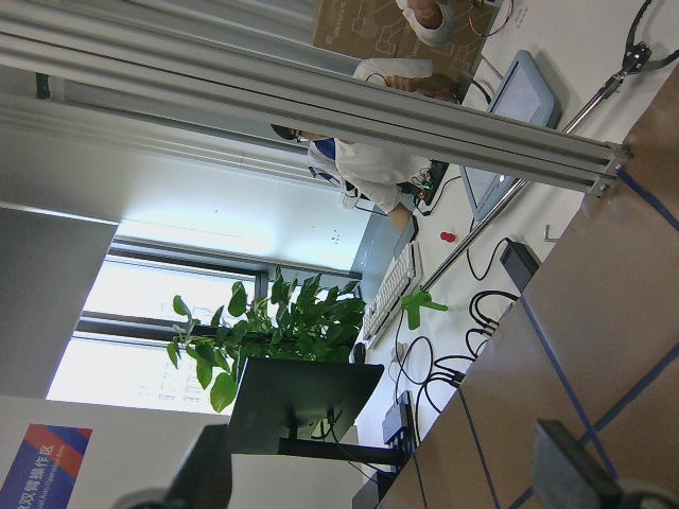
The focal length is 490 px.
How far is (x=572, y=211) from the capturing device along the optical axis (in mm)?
794

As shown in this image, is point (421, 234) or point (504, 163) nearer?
point (504, 163)

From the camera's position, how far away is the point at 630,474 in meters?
0.531

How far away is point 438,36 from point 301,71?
1.179m

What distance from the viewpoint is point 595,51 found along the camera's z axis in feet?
2.610

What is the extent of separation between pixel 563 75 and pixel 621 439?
617 mm

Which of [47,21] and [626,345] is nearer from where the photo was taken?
[47,21]

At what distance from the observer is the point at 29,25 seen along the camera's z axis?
453 mm

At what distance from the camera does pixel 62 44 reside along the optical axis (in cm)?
46.1

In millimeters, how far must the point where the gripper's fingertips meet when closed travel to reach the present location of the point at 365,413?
1504

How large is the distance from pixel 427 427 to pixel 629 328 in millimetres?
673

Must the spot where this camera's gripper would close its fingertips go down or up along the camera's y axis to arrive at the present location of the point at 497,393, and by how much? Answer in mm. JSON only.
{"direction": "down", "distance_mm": 170}

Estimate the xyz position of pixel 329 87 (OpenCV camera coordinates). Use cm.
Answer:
(-1.7, -17.1, 51.2)

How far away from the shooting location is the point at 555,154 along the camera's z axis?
580mm

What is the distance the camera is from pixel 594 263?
62.8 centimetres

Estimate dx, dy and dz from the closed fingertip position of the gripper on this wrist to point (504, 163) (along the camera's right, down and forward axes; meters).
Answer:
(0.178, -0.164, 0.421)

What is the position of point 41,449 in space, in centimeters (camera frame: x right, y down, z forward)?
(-148.2, 96.6, 238.2)

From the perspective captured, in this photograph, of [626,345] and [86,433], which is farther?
[86,433]

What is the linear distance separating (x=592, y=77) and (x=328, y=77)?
1.695 ft

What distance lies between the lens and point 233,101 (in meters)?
0.509

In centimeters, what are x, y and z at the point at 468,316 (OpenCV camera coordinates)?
(26.6, 14.0, 105.9)

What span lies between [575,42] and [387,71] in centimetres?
79.9

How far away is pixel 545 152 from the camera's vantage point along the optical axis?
576 mm

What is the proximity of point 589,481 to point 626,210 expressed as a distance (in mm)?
567

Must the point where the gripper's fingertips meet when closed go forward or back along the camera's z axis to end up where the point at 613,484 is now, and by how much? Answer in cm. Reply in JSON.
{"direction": "back", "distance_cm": 4.7}

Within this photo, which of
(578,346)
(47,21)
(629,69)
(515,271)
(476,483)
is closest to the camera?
(47,21)

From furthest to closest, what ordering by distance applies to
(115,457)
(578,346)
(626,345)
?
(115,457), (578,346), (626,345)
